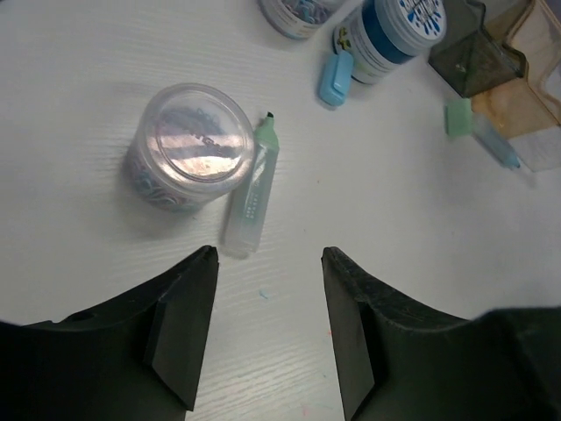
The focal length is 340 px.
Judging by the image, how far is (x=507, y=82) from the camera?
0.364 meters

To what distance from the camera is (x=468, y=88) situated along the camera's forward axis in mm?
388

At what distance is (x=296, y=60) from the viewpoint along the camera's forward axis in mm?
281

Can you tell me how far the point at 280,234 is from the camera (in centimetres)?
24.6

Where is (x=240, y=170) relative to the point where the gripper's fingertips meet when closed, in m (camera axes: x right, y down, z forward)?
(-0.016, -0.039, 0.027)

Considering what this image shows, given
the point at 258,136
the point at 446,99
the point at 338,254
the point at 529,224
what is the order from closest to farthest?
the point at 338,254 < the point at 258,136 < the point at 446,99 < the point at 529,224

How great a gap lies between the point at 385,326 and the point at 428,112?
1.168ft

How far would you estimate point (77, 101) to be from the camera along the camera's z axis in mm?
192

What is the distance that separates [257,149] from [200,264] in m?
0.133

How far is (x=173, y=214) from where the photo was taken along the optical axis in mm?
209

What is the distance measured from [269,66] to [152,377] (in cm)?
24.3

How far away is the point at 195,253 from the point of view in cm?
13.5

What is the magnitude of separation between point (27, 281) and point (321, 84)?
246 mm

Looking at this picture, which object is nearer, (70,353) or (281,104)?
(70,353)

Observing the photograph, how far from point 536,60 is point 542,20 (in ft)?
0.152

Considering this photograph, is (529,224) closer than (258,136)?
No

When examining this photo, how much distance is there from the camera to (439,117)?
375mm

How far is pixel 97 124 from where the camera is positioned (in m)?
0.195

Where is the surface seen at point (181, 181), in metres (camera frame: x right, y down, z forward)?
(-0.048, -0.016, 0.162)

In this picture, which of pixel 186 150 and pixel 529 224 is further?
pixel 529 224

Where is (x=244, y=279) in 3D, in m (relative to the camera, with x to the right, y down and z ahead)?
(-0.025, 0.042, 0.226)

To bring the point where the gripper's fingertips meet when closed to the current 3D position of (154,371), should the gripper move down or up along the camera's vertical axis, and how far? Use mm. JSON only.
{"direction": "down", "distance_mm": 20}

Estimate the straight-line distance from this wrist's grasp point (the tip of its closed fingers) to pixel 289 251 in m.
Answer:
0.099

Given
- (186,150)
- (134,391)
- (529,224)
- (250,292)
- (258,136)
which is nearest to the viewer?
(134,391)

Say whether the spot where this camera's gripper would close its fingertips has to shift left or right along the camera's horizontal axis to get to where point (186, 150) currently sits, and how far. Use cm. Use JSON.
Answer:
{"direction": "left", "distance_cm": 4.0}

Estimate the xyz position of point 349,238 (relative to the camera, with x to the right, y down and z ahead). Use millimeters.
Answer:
(54, 18, 279)

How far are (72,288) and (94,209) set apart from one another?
0.043 meters
